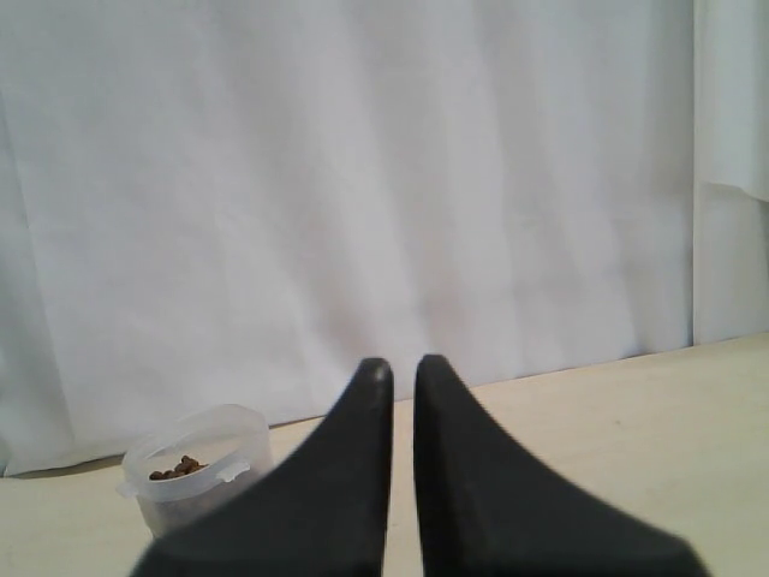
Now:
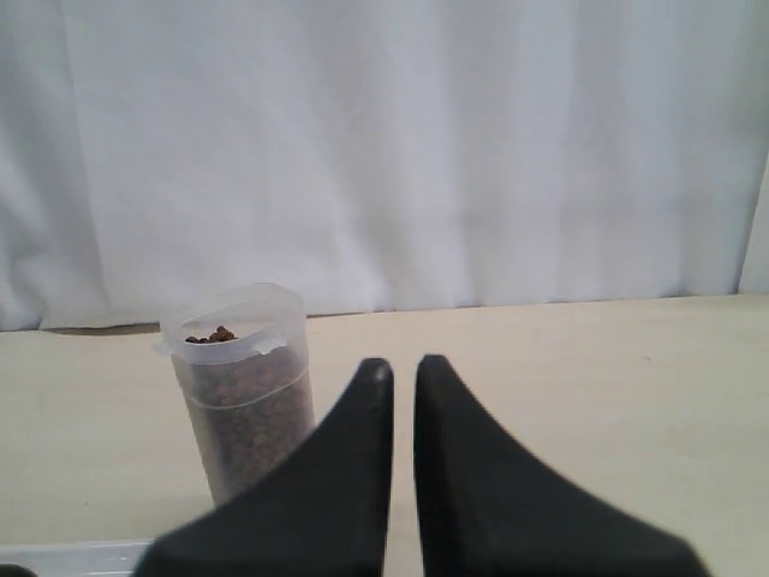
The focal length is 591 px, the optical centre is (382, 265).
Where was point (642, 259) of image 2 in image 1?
[597, 323]
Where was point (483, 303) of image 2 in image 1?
hidden
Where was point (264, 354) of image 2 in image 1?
[229, 481]
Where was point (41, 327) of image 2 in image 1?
[6, 474]
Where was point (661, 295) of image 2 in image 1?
[622, 356]
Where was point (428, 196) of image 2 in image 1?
[384, 289]
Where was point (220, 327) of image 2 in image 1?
[184, 457]
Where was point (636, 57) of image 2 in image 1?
[555, 141]
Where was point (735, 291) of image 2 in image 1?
[691, 343]
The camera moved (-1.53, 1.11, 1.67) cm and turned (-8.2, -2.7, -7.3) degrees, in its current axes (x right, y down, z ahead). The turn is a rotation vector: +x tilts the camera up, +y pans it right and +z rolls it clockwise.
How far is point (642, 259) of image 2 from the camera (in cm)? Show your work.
Match in image 1: (597, 323)
Lens distortion: small
With the camera's turn undone = (597, 323) rotated by (8.2, 2.7, 7.3) degrees = (624, 268)
Shift in x = 624 - 642 = -18 px
Pixels from centre = 624 - 382 = 242 px
Depth = (focal length · move right - pixels from centre · move ahead) / shift = (591 · (-1.53) - 242 · 1.67) / (-18) = (-904.23 - 404.14) / (-18) = -1308.37 / (-18) = 72.7 cm
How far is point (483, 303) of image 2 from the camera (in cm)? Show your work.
Match in image 1: hidden, so can't triangulate
Depth by eye ≈ 75.8 cm
